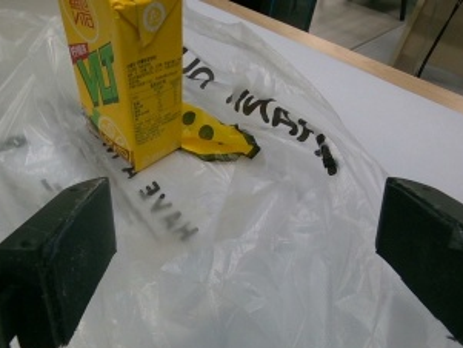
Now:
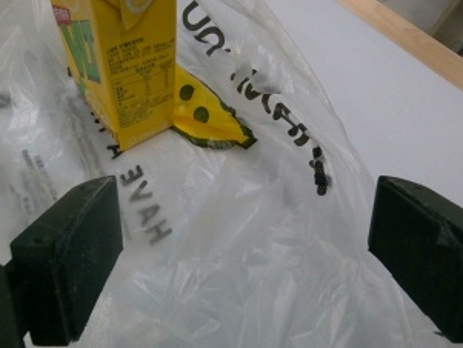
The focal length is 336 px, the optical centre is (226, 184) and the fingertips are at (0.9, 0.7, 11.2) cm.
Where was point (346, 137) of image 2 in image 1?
[345, 127]
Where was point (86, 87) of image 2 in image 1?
[101, 114]
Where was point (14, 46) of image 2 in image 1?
[28, 94]
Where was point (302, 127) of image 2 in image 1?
[302, 121]
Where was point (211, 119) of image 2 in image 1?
[216, 134]
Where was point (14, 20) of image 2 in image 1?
[30, 69]
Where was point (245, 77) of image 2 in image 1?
[240, 96]
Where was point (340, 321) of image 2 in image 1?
[378, 289]
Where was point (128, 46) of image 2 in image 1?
[144, 63]
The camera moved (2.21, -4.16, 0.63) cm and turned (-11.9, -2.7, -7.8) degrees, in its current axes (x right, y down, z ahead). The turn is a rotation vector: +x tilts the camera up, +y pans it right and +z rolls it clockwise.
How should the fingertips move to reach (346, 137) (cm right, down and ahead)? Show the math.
In image 1: (345, 127)
Lens distortion: small
Without the rotation = (345, 127) rotated by (11.9, 2.7, 7.8) degrees = (382, 69)
Disparity in y = 69 - 137 = -68 px
Pixels from centre = 69 - 184 = -115 px
Depth = (focal length × move down - pixels from centre × move ahead) / disparity = (336 × (-4.16) - (-115) × 0.63) / (-68) = (-1397.76 - (-72.45)) / (-68) = -1325.31 / (-68) = 19.5 cm
Right of the camera = (x - centre x) × depth / focal length = (346 - 226) × 19.5 / 336 = 7.0 cm
Down from the camera = (y - centre y) × depth / focal length = (137 - 184) × 19.5 / 336 = -2.7 cm
From the fingertips = (right, down, depth) - fingertips = (7.0, -2.7, 19.5) - (0.9, 0.7, 11.2) = (6.1, -3.4, 8.3) cm
Between the fingers? no
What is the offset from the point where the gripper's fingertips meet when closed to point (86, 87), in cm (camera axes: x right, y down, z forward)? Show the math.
In image 1: (101, 114)
Lens distortion: small
Without the rotation = (101, 114) rotated by (11.9, 2.7, 7.8) degrees = (126, 22)
Disparity in y = 22 - 87 = -65 px
Pixels from centre = 22 - 184 = -162 px
Depth = (focal length × move down - pixels from centre × move ahead) / disparity = (336 × (-4.16) - (-162) × 0.63) / (-65) = (-1397.76 - (-102.06)) / (-65) = -1295.7 / (-65) = 19.9 cm
Right of the camera = (x - centre x) × depth / focal length = (86 - 226) × 19.9 / 336 = -8.3 cm
Down from the camera = (y - centre y) × depth / focal length = (87 - 184) × 19.9 / 336 = -5.7 cm
From the fingertips = (right, down, depth) - fingertips = (-8.3, -5.7, 19.9) - (0.9, 0.7, 11.2) = (-9.2, -6.4, 8.7) cm
Between the fingers? no
